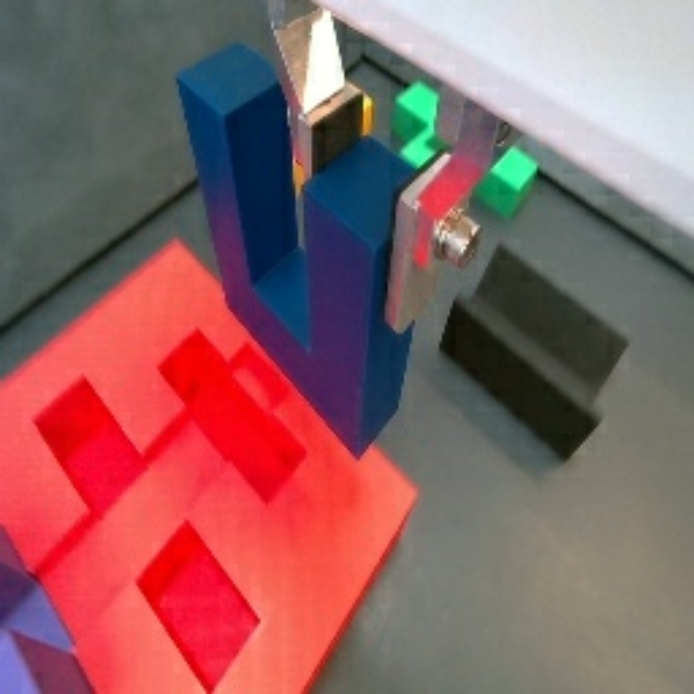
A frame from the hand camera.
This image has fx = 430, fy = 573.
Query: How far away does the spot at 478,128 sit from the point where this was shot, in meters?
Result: 0.096 meters
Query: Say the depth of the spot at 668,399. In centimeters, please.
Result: 35.8 centimeters
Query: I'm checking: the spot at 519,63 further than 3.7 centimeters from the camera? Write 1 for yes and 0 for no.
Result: 1
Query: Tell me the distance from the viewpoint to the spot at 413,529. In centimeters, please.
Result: 29.7 centimeters
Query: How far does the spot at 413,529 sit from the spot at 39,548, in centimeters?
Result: 22.5 centimeters
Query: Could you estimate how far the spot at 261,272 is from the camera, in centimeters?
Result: 20.0 centimeters
